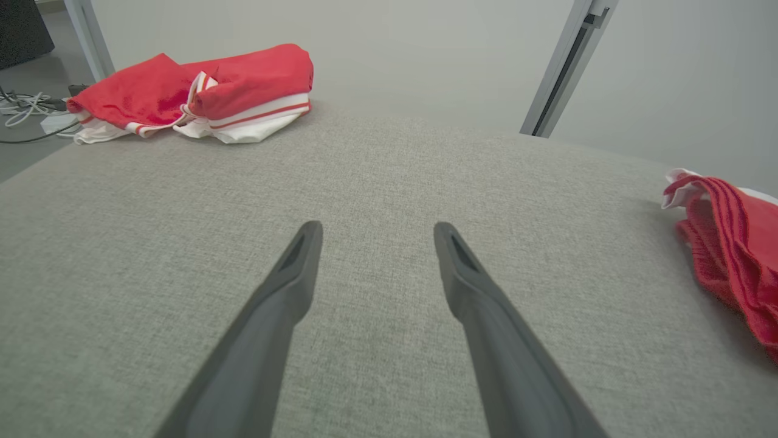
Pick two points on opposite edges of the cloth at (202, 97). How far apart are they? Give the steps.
True size ≈ 21.4 cm
Edge pixels: (69, 109), (310, 89)
Apparent size = √((310 − 69)² + (109 − 89)²) = 242 px
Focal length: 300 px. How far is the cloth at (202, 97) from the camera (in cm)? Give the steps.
Distance from the camera = focal length × true size / apparent size = 300 × 21.4 / 242 = 26.5 cm
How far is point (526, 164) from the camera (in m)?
0.29
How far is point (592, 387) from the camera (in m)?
0.14
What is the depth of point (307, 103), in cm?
30.7
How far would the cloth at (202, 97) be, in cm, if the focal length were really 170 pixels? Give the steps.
Distance from the camera = focal length × true size / apparent size = 170 × 21.4 / 242 = 15.0 cm
